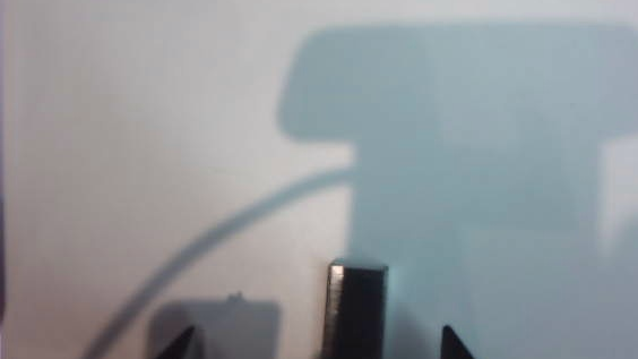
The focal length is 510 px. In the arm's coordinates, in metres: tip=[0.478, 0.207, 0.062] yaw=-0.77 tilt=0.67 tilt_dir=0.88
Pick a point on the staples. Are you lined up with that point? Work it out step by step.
Staples: at (354, 325)
Spot straight below the gripper: (331, 320)
Gap right in the picture ≈ 0.005 m
Gap up in the picture ≈ -0.001 m
Picture right, in the arm's axes = (cos(yaw), sin(yaw)) = (cos(-0.77), sin(-0.77)) = (0.718, -0.696)
Picture up, in the arm's axes = (-sin(yaw), cos(yaw)) = (0.696, 0.718)
Move = gap right × picture right + gap up × picture up = 0.005 × (0.718, -0.696) + (-0.001) × (0.696, 0.718) = (0.003, -0.004) m
Goal = tip + move = (0.478, 0.207) + (0.003, -0.004) = (0.481, 0.203) m
Distance to move = √(0.003² + (-0.004)²) = 0.005 m
Lined up (within 0.02 m)? 0.005 < 0.02, so yes
